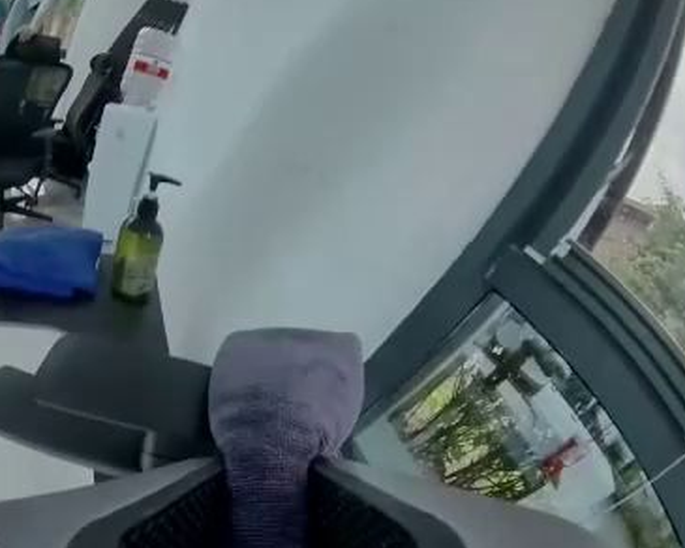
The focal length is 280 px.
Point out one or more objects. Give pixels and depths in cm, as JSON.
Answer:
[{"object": "cloth", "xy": [284, 383], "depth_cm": 10.5}, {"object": "faucet", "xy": [83, 398], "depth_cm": 7.3}]

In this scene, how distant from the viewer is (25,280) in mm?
212

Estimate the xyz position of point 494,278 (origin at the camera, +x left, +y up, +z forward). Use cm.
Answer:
(-23.5, -0.2, 43.6)

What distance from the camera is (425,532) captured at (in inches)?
2.05

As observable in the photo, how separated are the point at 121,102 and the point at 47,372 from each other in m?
1.888

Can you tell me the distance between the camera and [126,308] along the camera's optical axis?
31.6 centimetres

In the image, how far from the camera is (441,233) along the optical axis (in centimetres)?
39.5

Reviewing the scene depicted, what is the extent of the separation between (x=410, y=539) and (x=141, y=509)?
6.8 centimetres

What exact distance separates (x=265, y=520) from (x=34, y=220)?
7.139 feet

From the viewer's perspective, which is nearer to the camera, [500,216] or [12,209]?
[500,216]

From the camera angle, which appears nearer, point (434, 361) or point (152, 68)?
point (434, 361)

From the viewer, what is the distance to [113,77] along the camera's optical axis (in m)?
1.304

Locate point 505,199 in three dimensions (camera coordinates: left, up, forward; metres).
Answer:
(-0.220, 0.102, 0.377)

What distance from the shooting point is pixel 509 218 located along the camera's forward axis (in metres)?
0.388

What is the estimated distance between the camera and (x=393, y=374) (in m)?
0.547

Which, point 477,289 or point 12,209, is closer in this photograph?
point 477,289

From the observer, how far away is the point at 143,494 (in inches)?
1.96

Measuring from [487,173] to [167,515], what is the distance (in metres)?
0.442
